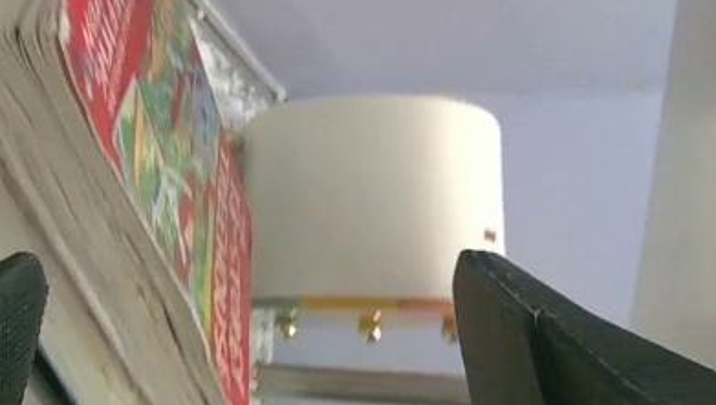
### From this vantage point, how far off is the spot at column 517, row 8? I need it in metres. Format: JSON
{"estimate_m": 0.739}

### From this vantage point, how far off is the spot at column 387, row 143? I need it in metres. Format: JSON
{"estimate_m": 0.640}

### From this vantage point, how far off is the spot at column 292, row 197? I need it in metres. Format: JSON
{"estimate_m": 0.650}

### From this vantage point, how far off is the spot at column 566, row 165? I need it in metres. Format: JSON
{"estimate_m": 0.925}

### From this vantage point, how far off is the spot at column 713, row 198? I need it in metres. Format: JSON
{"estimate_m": 0.325}

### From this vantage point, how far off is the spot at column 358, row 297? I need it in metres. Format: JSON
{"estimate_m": 0.612}

